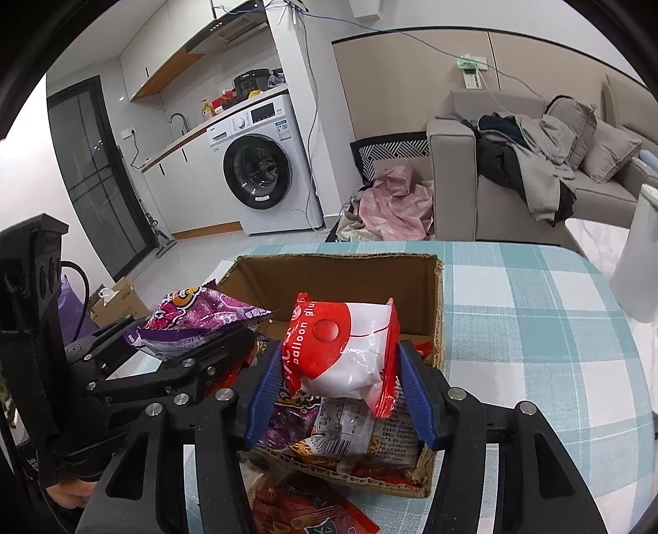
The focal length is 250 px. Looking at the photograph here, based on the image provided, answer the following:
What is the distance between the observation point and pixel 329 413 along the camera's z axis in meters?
0.123

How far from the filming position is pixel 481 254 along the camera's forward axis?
33.0 cm

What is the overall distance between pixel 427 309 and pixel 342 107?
1702mm

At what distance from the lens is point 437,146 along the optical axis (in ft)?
2.699

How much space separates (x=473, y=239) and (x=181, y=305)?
1.195 metres

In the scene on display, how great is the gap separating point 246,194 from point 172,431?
1.650m

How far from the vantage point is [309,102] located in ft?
3.460

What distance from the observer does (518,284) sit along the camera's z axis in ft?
0.885

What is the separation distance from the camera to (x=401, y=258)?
0.187 metres

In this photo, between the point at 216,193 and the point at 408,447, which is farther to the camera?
the point at 216,193

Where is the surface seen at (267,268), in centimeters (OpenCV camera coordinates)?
(-7.3, -1.6, 24.2)

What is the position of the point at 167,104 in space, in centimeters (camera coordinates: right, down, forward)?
(-193.7, -199.5, 174.3)

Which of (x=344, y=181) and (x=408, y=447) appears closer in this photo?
(x=408, y=447)

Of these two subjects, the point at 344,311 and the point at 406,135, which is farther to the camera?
the point at 406,135

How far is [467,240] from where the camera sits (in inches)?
42.26

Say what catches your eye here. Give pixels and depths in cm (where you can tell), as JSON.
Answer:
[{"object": "red snack packet", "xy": [312, 513]}, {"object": "checked table", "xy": [534, 328], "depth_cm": 21.5}, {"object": "red-and-white snack bag", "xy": [345, 353], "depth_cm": 10.4}]

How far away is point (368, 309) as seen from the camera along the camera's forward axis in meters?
0.115

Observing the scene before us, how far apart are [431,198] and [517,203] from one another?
2.047 ft
